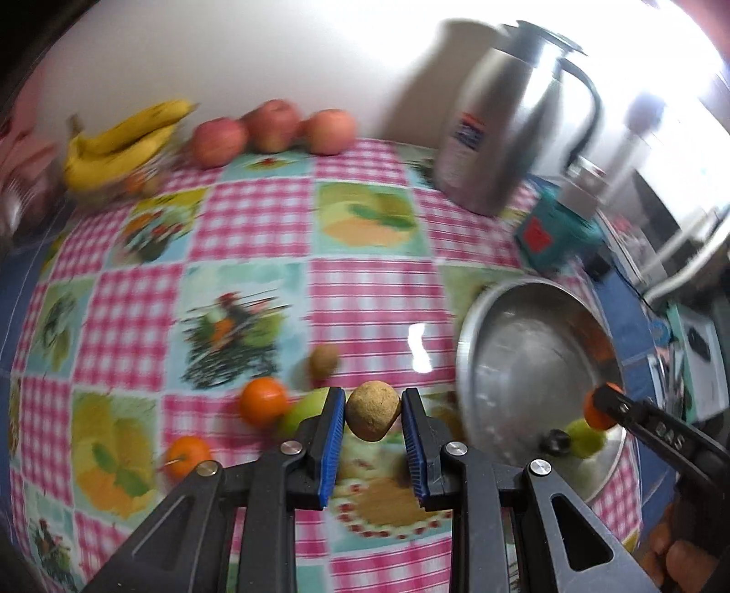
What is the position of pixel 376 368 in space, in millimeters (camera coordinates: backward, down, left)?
(-215, 37, -5)

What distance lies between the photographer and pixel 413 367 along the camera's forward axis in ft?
0.726

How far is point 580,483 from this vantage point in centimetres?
18.0

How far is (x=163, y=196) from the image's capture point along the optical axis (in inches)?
10.20

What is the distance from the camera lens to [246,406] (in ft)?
0.512

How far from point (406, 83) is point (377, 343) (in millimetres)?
375

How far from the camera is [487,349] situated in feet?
0.778

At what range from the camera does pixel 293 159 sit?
32.1cm

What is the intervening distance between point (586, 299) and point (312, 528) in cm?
41.5

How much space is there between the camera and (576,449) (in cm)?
18.6

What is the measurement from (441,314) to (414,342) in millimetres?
40

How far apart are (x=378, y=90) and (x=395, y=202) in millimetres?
199

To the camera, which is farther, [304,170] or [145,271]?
[304,170]

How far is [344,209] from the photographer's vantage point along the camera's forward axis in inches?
11.15

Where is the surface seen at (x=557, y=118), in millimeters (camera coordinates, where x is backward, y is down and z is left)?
(-204, -233, -217)

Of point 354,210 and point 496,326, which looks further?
point 354,210

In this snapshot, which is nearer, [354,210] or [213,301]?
[213,301]

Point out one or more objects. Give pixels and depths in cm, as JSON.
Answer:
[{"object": "steel bowl", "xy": [475, 329], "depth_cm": 20.9}, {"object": "rough brown kiwi", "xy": [373, 411], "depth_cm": 11.1}, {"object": "glossy checked worktop", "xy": [256, 219], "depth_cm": 25.8}]
